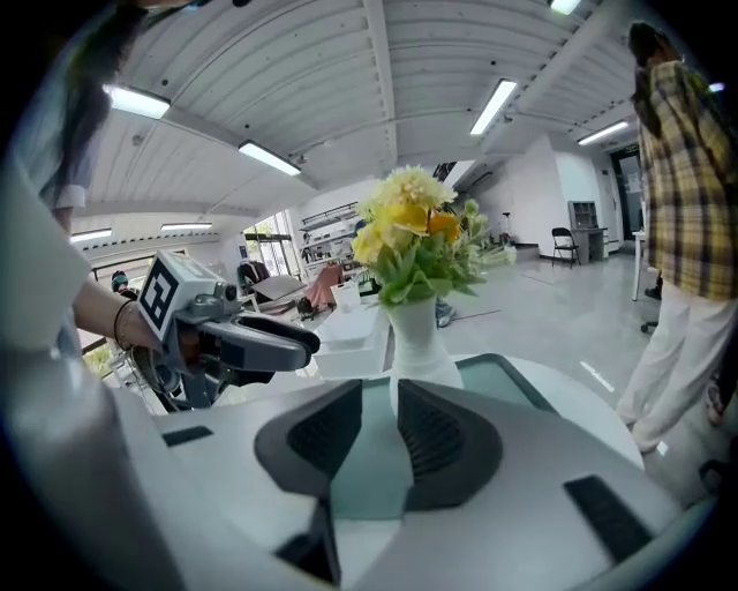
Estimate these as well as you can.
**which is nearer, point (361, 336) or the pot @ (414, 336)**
the pot @ (414, 336)

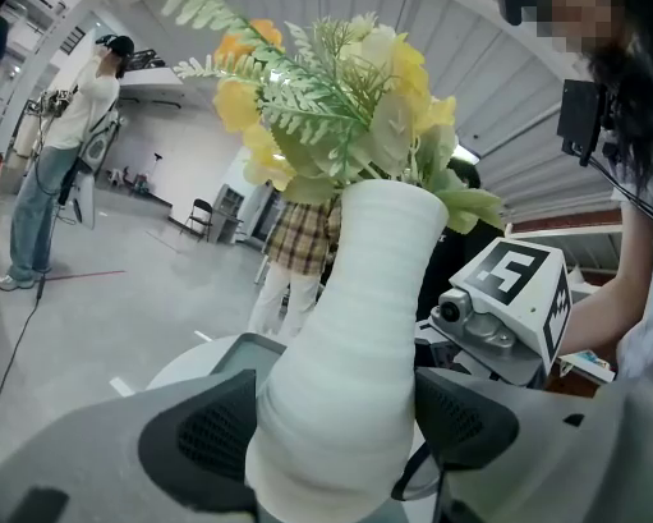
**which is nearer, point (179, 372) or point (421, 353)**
point (421, 353)

